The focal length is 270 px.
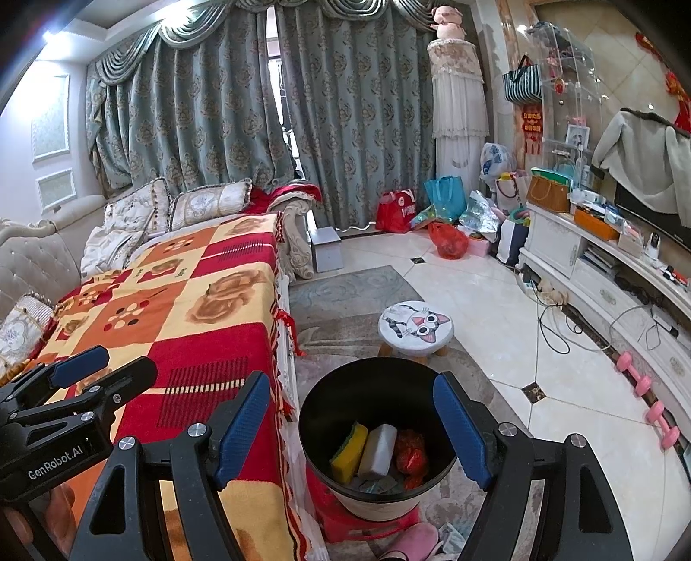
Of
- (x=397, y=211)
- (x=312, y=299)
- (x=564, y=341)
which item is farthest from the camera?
(x=397, y=211)

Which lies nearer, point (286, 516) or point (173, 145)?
point (286, 516)

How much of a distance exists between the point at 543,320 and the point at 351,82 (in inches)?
84.08

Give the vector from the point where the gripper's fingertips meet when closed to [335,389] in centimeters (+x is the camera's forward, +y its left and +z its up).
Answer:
(23.4, 1.8, -8.0)

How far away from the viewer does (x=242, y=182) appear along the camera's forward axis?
161.2 cm

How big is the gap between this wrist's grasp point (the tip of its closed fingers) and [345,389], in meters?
0.26

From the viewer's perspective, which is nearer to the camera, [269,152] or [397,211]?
[269,152]

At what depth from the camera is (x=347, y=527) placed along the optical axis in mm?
386

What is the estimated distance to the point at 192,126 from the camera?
1.44 m

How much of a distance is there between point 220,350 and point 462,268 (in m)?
1.53

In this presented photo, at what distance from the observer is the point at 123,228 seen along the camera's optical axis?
1391mm

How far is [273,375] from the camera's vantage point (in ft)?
1.27

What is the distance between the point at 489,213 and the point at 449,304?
0.91m

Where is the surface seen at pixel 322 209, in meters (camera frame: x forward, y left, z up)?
(2.099, 0.208, 0.801)

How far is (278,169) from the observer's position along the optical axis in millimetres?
1754

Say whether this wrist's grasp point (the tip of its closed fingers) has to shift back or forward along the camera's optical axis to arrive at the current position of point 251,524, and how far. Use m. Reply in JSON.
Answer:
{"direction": "forward", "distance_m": 0.045}

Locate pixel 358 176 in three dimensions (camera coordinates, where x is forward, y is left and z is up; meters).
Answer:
(2.028, -0.092, 1.085)

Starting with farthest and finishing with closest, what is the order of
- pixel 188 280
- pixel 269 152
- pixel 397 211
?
pixel 397 211, pixel 269 152, pixel 188 280

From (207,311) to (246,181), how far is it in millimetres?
1508

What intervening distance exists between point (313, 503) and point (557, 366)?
1.04m

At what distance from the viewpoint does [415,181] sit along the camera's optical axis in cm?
215.6

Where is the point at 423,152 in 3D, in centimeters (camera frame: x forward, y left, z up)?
(202.1, -67.9, 137.5)

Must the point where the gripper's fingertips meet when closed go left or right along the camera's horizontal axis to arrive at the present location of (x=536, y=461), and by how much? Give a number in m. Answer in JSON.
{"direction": "right", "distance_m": 0.061}

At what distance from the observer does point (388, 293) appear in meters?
1.37

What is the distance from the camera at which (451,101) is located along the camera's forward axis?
151.8 centimetres

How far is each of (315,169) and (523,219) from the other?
1.57 metres

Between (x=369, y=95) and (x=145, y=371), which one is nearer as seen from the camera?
(x=145, y=371)
